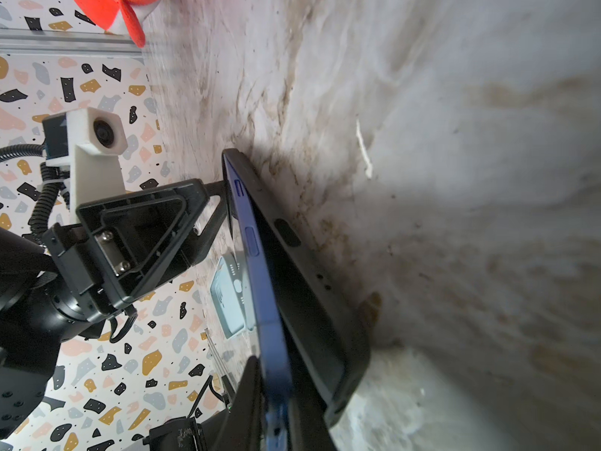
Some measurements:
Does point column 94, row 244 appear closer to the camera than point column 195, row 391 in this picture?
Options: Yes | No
Yes

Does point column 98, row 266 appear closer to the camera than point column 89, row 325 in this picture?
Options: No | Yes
Yes

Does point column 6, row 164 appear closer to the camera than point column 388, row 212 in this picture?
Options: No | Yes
No

